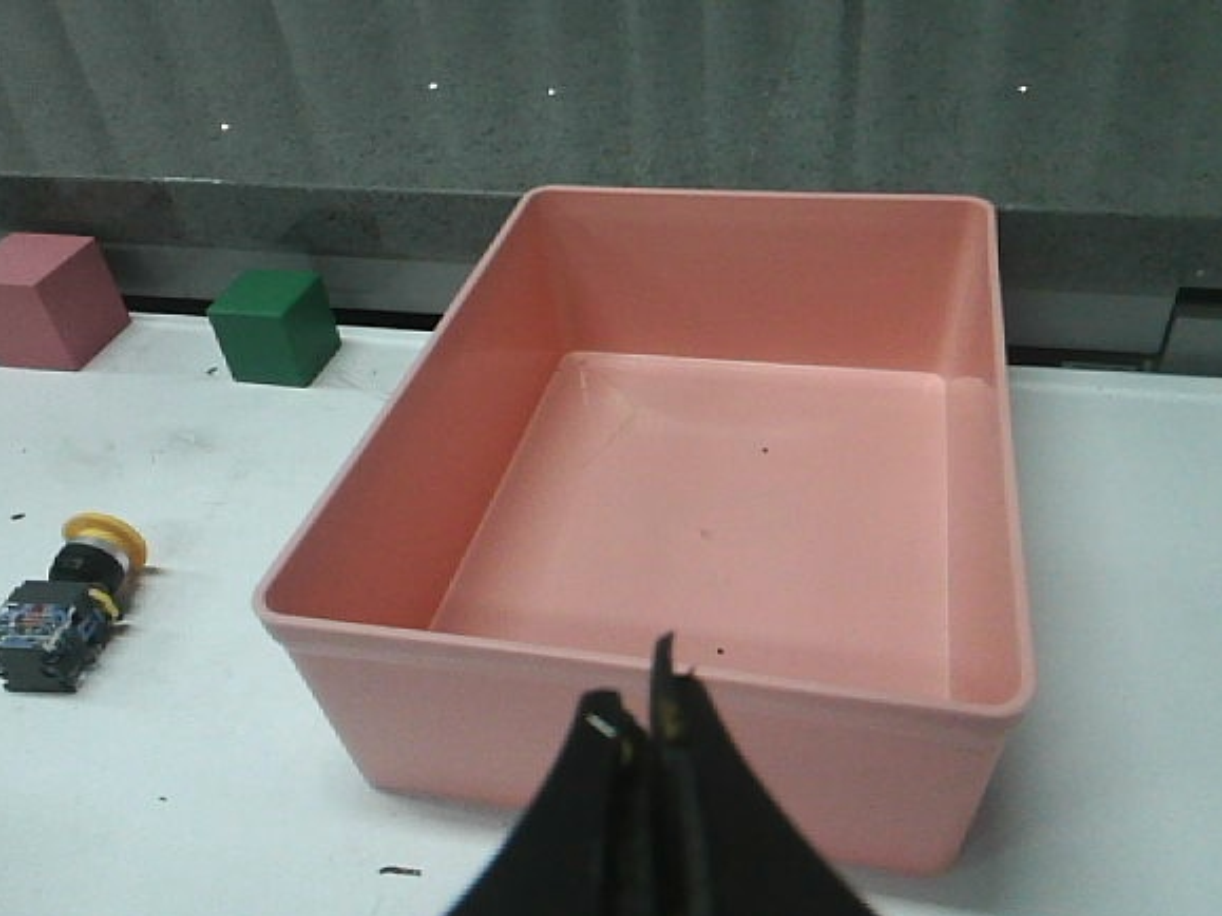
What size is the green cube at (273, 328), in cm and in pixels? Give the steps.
True size: about 6.7 cm
Opposite edges: (214, 328), (334, 328)
Size in the image = 334 - 214 = 120 px
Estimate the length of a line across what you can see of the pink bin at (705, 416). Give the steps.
True size: about 23.8 cm
Opposite edges: (306, 519), (1017, 535)
Size in the image = sqrt((1017 - 306)^2 + (535 - 519)^2) = 711 px
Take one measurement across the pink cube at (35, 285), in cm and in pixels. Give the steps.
True size: about 9.3 cm
Opposite edges: (7, 236), (81, 366)
Size in the image = sqrt((81 - 7)^2 + (366 - 236)^2) = 150 px
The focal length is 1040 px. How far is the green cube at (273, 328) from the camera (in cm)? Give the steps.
Distance from the camera = focal length * true size / size in the image = 1040 * 6.7 / 120 = 58.1 cm
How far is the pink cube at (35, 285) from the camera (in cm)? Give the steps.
Distance from the camera = focal length * true size / size in the image = 1040 * 9.3 / 150 = 64.5 cm
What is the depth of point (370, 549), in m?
0.400
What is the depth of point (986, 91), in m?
0.643
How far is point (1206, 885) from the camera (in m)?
0.347
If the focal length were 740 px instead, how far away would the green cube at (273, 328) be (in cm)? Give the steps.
Distance from the camera = focal length * true size / size in the image = 740 * 6.7 / 120 = 41.3 cm
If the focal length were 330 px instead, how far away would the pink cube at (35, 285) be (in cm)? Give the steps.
Distance from the camera = focal length * true size / size in the image = 330 * 9.3 / 150 = 20.5 cm
